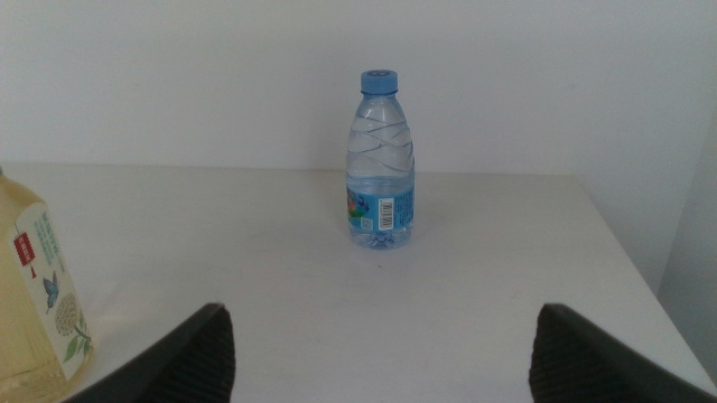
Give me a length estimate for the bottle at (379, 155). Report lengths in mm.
168 mm.
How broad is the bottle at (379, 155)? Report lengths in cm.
6.3 cm.
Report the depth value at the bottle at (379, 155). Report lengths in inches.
17.8 in.
